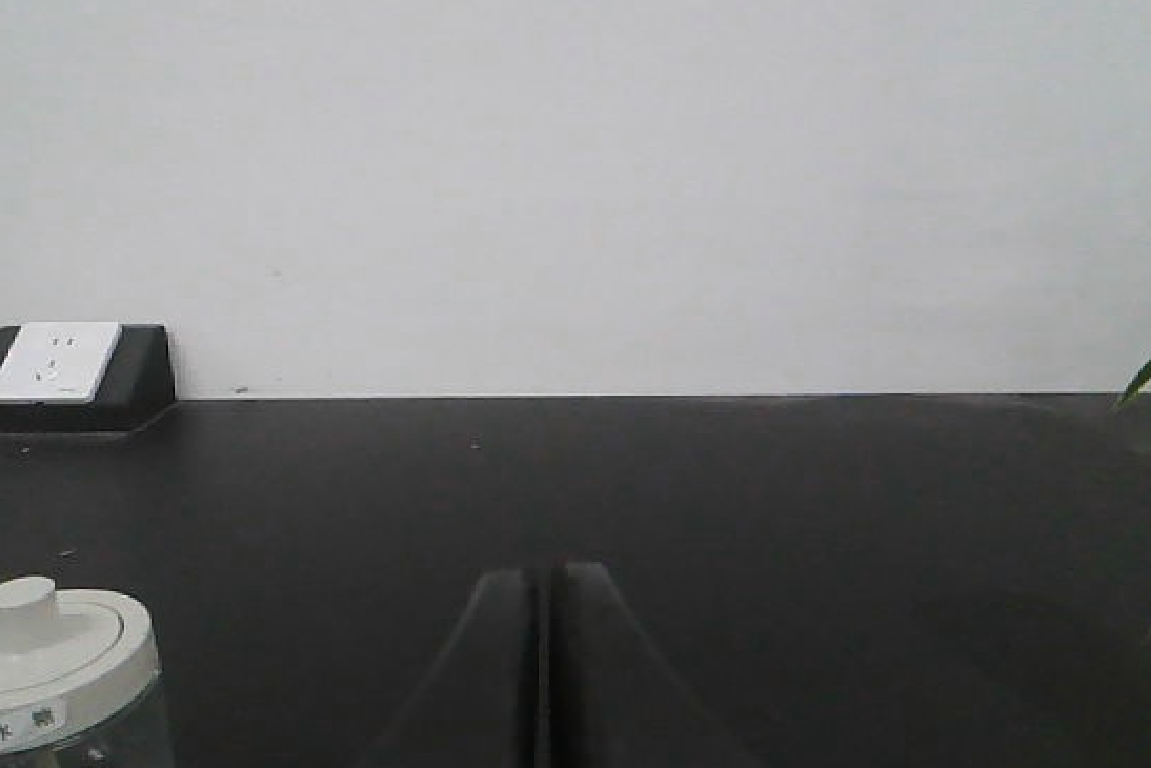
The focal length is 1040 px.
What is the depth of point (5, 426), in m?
0.846
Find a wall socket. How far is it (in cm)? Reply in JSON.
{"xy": [55, 362], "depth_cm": 86.5}
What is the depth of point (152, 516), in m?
0.681
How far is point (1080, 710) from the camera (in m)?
0.452
